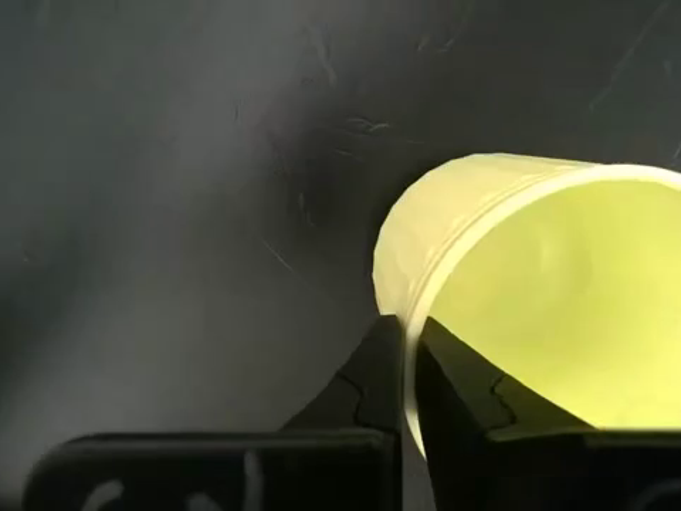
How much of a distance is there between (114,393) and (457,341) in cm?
16.6

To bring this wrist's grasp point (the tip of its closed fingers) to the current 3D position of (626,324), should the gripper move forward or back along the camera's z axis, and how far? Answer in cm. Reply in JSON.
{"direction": "forward", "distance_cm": 2.6}

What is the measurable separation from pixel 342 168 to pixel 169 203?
0.068m

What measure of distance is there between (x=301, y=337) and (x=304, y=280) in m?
0.025

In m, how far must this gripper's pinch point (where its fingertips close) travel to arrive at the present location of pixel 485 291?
0.073

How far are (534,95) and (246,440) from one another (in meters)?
0.182

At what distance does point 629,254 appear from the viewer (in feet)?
0.440

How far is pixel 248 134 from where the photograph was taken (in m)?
0.174

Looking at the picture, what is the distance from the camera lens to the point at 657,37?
0.571ft

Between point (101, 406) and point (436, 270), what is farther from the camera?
point (101, 406)

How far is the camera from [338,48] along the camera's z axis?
0.169 m

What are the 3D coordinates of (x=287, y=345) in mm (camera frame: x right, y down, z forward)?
(-22, 38, 197)

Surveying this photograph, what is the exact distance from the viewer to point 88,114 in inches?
6.65

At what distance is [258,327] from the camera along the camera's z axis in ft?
0.636

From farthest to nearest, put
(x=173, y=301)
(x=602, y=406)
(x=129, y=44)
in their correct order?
(x=173, y=301) → (x=129, y=44) → (x=602, y=406)

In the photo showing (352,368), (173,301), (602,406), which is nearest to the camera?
(352,368)

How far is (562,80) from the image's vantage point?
17.6 cm

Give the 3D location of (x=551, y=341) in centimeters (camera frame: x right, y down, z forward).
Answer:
(7.3, 3.0, 15.4)

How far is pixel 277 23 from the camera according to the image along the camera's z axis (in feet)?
0.542

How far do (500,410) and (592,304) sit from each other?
106 millimetres

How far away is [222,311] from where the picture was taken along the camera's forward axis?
0.191 meters

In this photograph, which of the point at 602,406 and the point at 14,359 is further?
the point at 14,359

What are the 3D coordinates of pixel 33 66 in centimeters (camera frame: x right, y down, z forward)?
(-10.6, -6.6, 16.4)

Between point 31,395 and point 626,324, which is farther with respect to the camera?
point 31,395

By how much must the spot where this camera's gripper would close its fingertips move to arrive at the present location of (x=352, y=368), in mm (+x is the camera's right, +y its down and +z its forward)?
(-14, -1, -32)

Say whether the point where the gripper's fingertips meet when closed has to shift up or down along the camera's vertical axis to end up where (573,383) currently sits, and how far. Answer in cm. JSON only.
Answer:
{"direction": "down", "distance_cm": 2.0}

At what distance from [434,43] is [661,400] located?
0.139m
